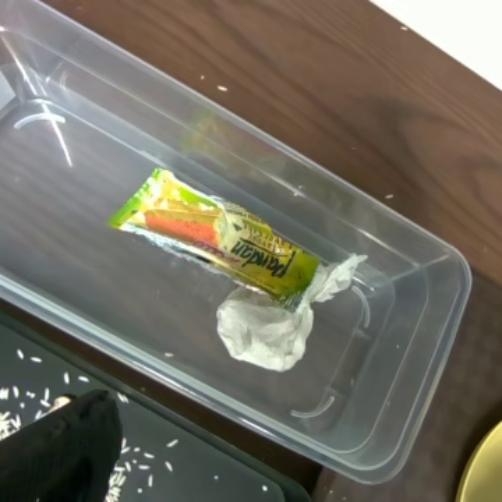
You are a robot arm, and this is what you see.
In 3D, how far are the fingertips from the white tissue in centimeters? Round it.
19cm.
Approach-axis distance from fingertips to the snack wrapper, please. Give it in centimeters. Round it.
21cm.
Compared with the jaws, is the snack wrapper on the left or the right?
Left.
